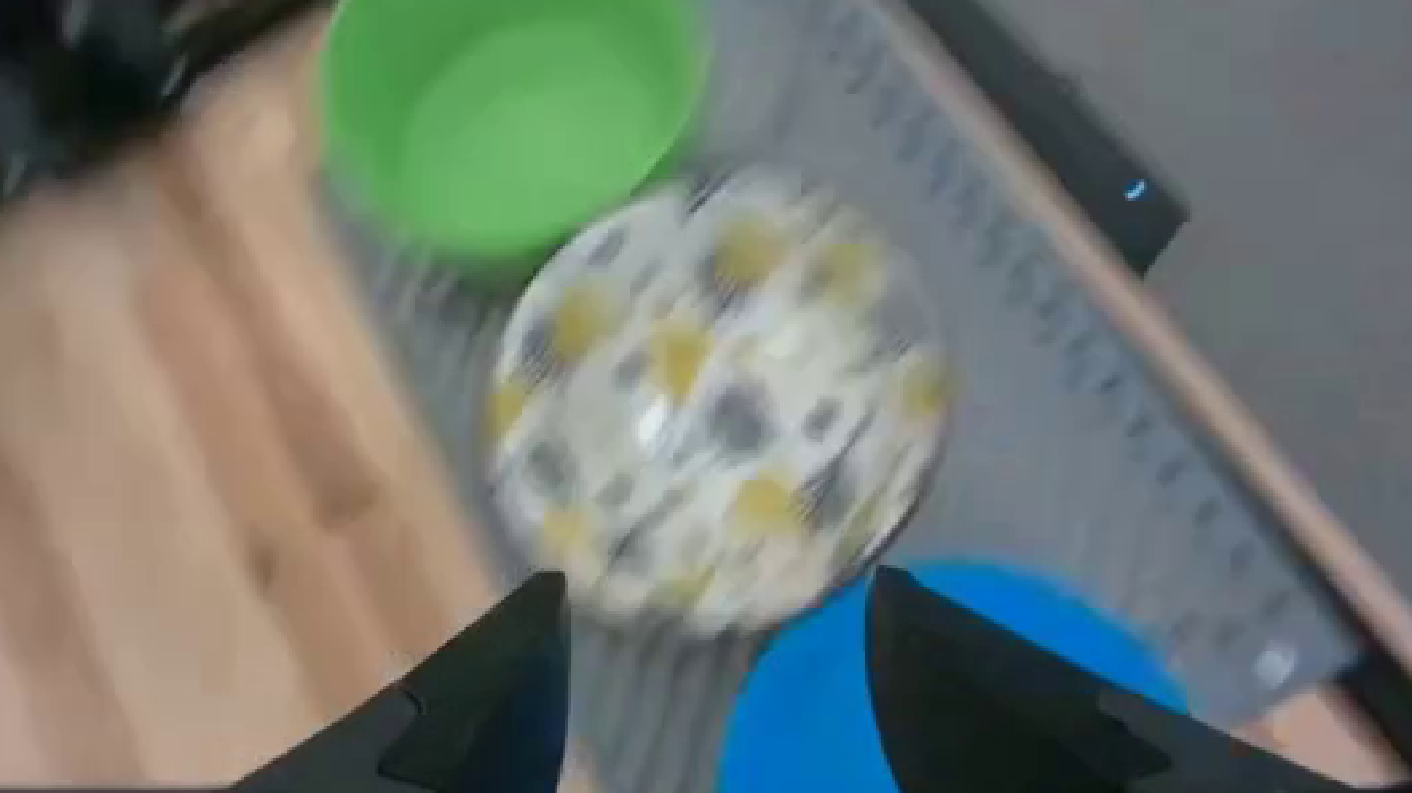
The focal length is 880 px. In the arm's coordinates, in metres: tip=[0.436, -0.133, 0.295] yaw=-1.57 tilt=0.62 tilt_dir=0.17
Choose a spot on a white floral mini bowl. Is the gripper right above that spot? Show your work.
White floral mini bowl: pixel (716, 403)
Where the gripper would land: (730, 637)
Error right in the picture ≈ -0.003 m
Error up in the picture ≈ 0.071 m
Picture right, in the arm's axes = (cos(yaw), sin(yaw)) = (cos(-1.57), sin(-1.57)) = (0.001, -1.000)
Picture up, in the arm's axes = (-sin(yaw), cos(yaw)) = (1.000, 0.001)
Move = error right × picture right + error up × picture up = -0.003 × (0.001, -1.000) + 0.071 × (1.000, 0.001) = (0.071, 0.003) m
Goal = tip + move = (0.436, -0.133) + (0.071, 0.003) = (0.507, -0.130) m
Length of the move = √(0.071² + 0.003²) = 0.071 m
Lined up (within 0.02 m)? 0.071 ≥ 0.02, so no
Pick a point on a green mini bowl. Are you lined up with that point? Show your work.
Green mini bowl: pixel (513, 73)
Where the gripper would land: (730, 637)
Error right in the picture ≈ -0.073 m
Error up in the picture ≈ 0.198 m
Picture right, in the arm's axes = (cos(yaw), sin(yaw)) = (cos(-1.57), sin(-1.57)) = (0.001, -1.000)
Picture up, in the arm's axes = (-sin(yaw), cos(yaw)) = (1.000, 0.001)
Move = error right × picture right + error up × picture up = -0.073 × (0.001, -1.000) + 0.198 × (1.000, 0.001) = (0.198, 0.073) m
Goal = tip + move = (0.436, -0.133) + (0.198, 0.073) = (0.634, -0.060) m
Length of the move = √(0.198² + 0.073²) = 0.211 m
Lined up (within 0.02 m)? 0.211 ≥ 0.02, so no
